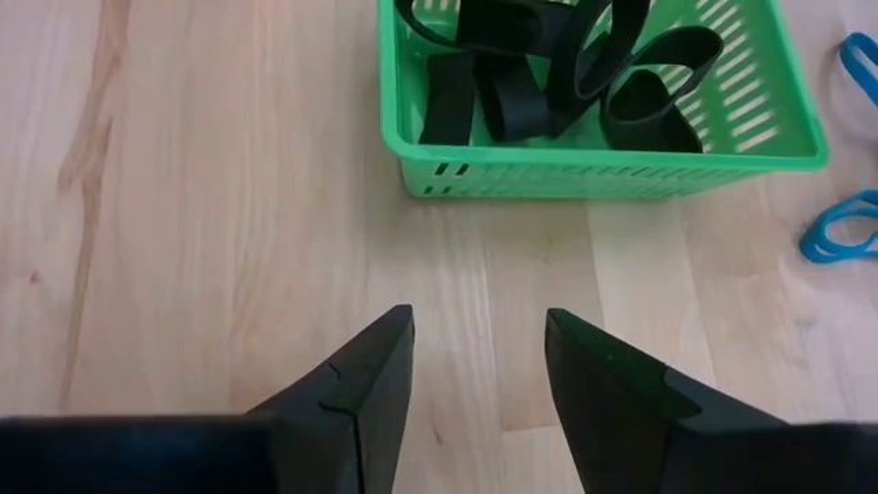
fingers-to-green basket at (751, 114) vertical offset, gripper frame:
Up by 2 inches.
the green basket offset left or right of the jaws:
Right by 4 inches.
depth reading for the green basket:
7 inches.
